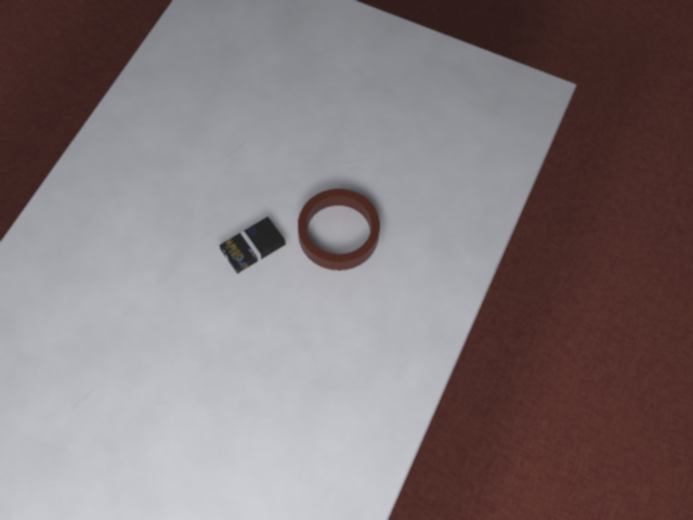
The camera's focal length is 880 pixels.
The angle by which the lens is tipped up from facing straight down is 25°.
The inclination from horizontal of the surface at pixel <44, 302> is 0°.
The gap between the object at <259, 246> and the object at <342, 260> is 16 mm.
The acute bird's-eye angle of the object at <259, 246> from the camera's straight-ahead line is 53°.
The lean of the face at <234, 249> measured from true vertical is 90°.
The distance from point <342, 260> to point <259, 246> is 100 mm.
